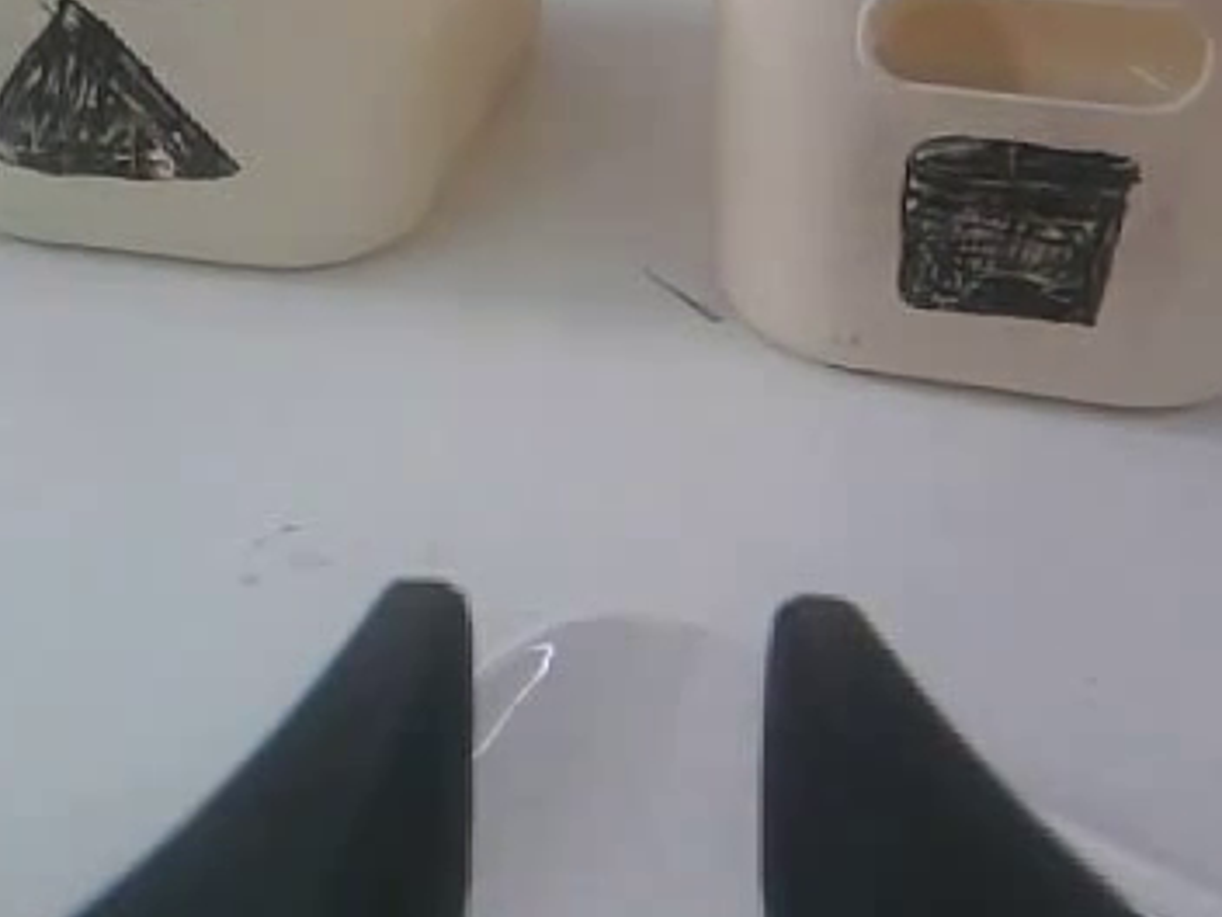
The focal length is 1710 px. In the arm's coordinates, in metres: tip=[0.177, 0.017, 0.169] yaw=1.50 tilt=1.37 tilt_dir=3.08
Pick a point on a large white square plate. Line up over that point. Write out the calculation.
Large white square plate: pixel (619, 873)
Where the gripper would land: below the image
Offset right in the image: about -0.002 m
Offset up in the image: about 0.132 m
Image right, in the arm's axes = (cos(yaw), sin(yaw)) = (cos(1.50), sin(1.50)) = (0.071, 0.997)
Image up, in the arm's axes = (-sin(yaw), cos(yaw)) = (-0.997, 0.071)
Move = offset right * image right + offset up * image up = -0.002 * (0.071, 0.997) + 0.132 * (-0.997, 0.071) = (-0.132, 0.007) m
Target = tip + move = (0.177, 0.017) + (-0.132, 0.007) = (0.045, 0.024) m
Length of the move = sqrt((-0.132)^2 + 0.007^2) = 0.132 m
Lined up before moving (within 0.02 m)? 0.132 >= 0.02, so no
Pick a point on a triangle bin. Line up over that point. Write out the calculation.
Triangle bin: pixel (348, 5)
Where the gripper would land: below the image
Offset right in the image: about -0.075 m
Offset up in the image: about 0.351 m
Image right, in the arm's axes = (cos(yaw), sin(yaw)) = (cos(1.50), sin(1.50)) = (0.071, 0.997)
Image up, in the arm's axes = (-sin(yaw), cos(yaw)) = (-0.997, 0.071)
Move = offset right * image right + offset up * image up = -0.075 * (0.071, 0.997) + 0.351 * (-0.997, 0.071) = (-0.355, -0.050) m
Target = tip + move = (0.177, 0.017) + (-0.355, -0.050) = (-0.178, -0.033) m
Length of the move = sqrt((-0.355)^2 + (-0.050)^2) = 0.359 m
Lined up before moving (within 0.02 m)? 0.359 >= 0.02, so no
